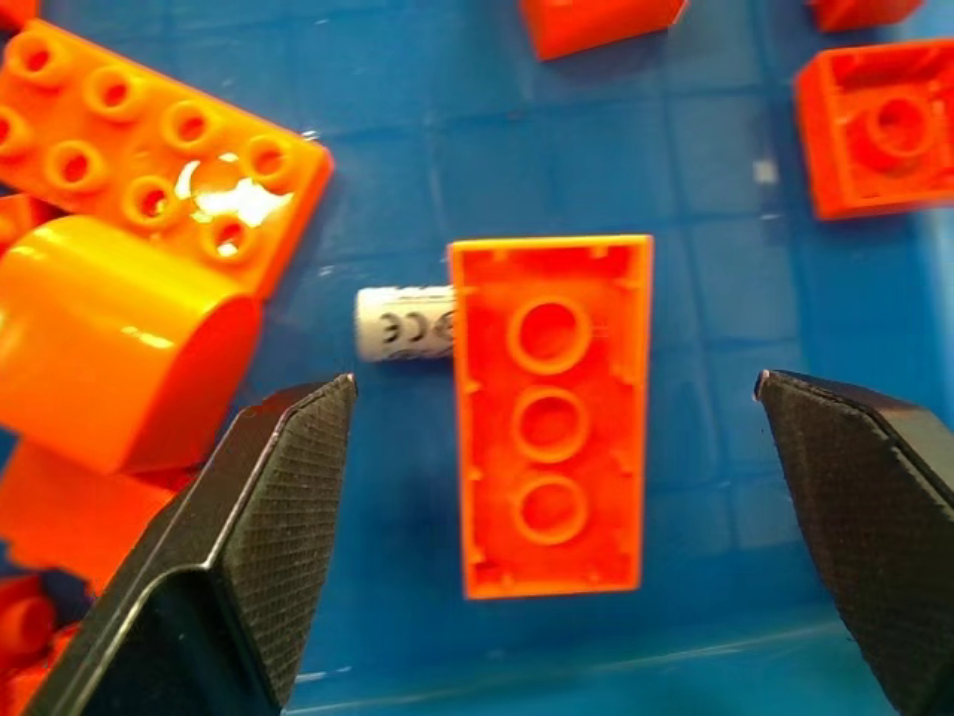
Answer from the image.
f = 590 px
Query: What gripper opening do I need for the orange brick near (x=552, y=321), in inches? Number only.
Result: 1.2
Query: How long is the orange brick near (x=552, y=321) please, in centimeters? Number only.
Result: 5.9
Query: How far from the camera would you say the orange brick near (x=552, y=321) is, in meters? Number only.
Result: 0.099
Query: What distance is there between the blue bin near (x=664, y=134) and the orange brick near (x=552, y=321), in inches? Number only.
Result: 2.4
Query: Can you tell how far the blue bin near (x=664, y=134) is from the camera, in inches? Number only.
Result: 5.1
